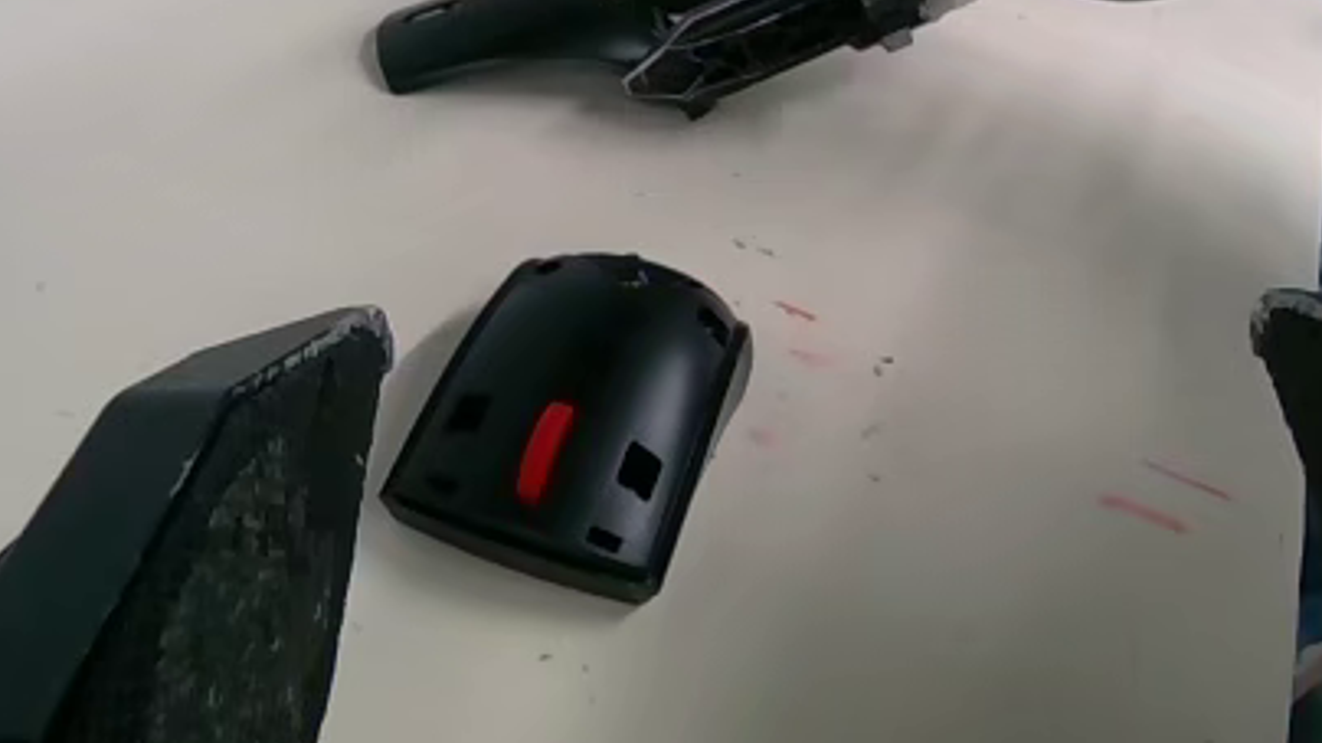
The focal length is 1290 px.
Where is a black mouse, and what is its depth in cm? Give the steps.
Position in the image: (567, 427)
Edges: (453, 361), (701, 465)
Size in the image = √((701 - 453)² + (465 - 361)²) = 269 px
True size ≈ 5.5 cm
Depth = focal length · true size / size in the image = 1290 · 5.5 / 269 = 26.4 cm
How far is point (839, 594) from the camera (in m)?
0.261
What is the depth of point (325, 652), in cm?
8.8
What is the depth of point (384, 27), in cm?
40.6
